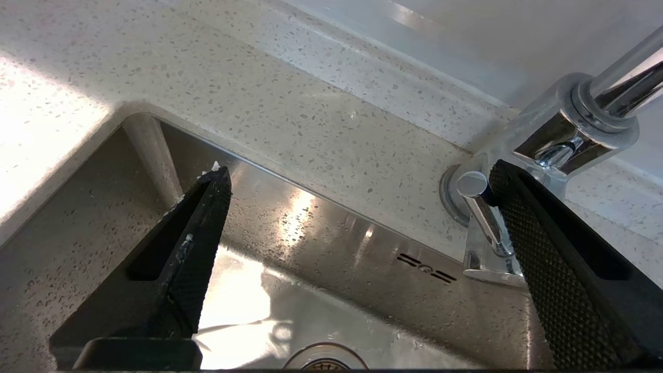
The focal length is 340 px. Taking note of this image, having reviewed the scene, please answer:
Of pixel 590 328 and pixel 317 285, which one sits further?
pixel 317 285

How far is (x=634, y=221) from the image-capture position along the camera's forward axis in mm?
279

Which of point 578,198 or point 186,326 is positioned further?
point 578,198

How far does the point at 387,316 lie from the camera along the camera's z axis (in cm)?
41.8

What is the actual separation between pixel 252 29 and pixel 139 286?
251mm

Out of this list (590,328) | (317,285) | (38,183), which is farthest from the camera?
(317,285)

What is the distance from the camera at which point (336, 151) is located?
0.856 ft

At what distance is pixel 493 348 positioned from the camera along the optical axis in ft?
1.22

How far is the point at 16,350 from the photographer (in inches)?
9.35

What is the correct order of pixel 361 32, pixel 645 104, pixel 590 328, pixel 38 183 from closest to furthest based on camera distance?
pixel 590 328, pixel 645 104, pixel 38 183, pixel 361 32

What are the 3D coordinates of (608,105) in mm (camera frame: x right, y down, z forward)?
(135, -41, 160)

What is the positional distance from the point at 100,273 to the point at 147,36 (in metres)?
0.20

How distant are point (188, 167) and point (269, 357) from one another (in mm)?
238

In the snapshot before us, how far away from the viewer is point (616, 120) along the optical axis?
0.531 ft

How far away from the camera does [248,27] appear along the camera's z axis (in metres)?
0.27

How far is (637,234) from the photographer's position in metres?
0.29

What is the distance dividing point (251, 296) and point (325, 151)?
0.24m

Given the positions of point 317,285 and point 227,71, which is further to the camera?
point 317,285

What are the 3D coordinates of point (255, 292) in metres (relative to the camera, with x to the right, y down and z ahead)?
(-0.091, 0.124, 0.412)

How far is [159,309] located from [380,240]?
219 mm

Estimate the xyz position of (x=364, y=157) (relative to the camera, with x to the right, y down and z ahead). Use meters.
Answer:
(0.027, -0.026, 0.263)

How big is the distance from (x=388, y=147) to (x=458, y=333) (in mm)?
241

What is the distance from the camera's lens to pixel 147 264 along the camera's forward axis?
0.07m
